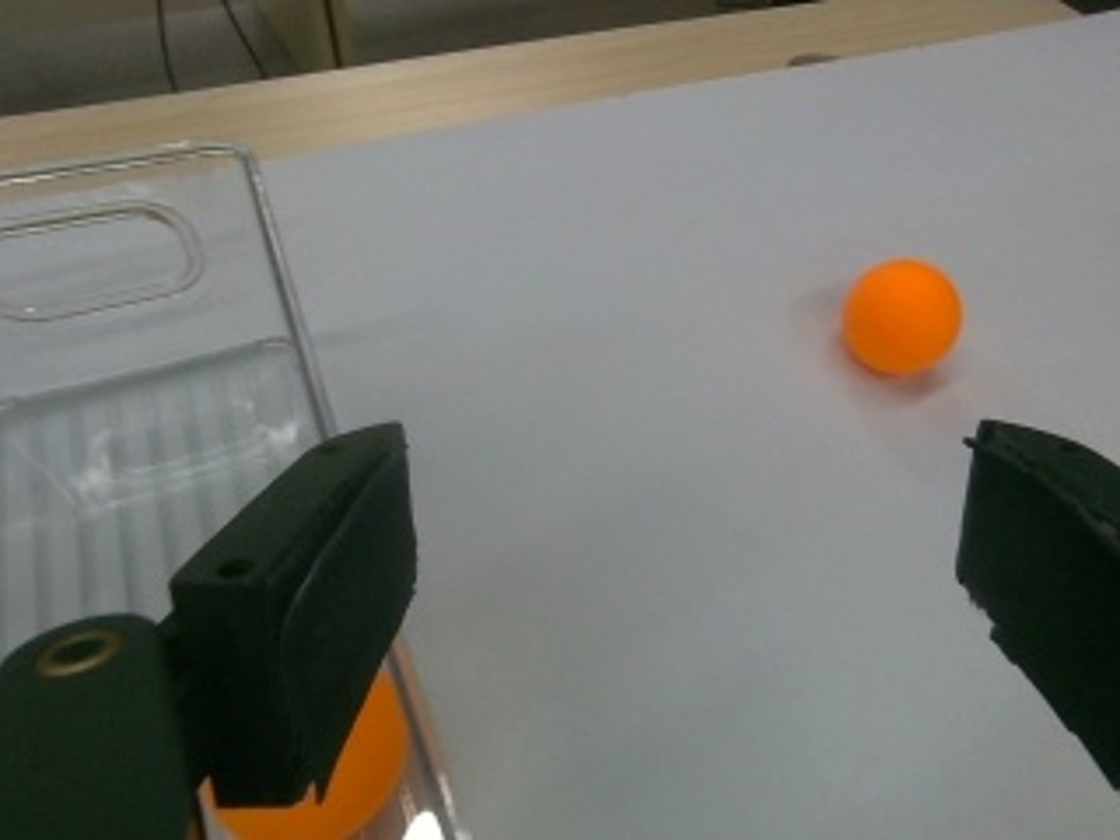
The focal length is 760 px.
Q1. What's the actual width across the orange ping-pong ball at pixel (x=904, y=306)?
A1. about 0.037 m

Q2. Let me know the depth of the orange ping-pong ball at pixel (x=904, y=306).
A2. about 0.252 m

